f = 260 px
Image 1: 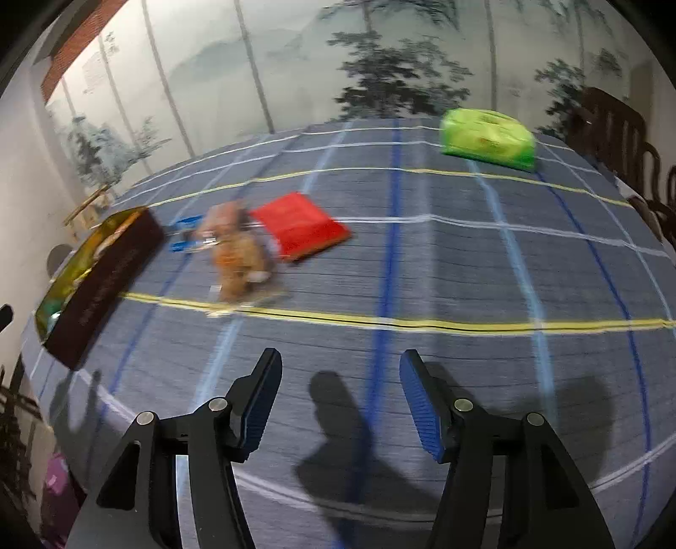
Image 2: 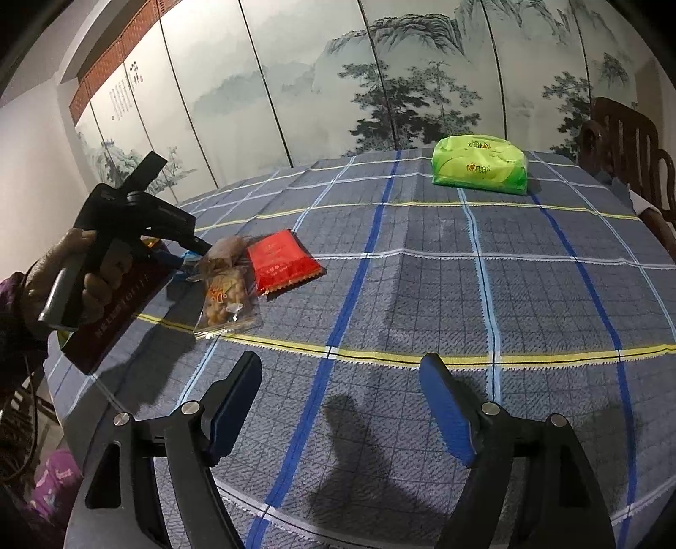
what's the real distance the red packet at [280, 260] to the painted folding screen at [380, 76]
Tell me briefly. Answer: approx 0.94 metres
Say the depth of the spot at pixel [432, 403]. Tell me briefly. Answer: Roughly 0.09 metres from the viewpoint.
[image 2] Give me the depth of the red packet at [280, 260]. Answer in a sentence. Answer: The depth is 0.24 metres.
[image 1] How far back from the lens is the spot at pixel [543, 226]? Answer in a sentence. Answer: I'd say 0.19 metres.
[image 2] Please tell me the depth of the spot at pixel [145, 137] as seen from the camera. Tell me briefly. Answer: Depth: 1.14 metres.
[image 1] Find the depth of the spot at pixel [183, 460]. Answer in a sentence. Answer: The depth is 0.11 metres.
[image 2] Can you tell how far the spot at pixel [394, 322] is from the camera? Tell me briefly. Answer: Roughly 0.17 metres.
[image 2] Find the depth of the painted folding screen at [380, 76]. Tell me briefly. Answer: About 0.74 metres.
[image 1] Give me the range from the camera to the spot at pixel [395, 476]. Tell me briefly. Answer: Estimated at 0.10 metres.
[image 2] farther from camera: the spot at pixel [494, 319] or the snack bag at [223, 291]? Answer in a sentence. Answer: The snack bag at [223, 291] is further away.
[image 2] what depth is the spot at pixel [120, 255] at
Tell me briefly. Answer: Looks like 0.19 metres.
